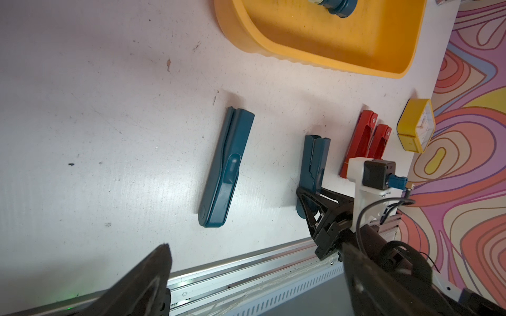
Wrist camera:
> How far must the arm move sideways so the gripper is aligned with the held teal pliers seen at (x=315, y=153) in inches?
Right by 4.0 inches
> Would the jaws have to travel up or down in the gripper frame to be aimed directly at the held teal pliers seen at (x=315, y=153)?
Down
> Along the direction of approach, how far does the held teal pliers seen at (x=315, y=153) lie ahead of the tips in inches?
7.8 inches
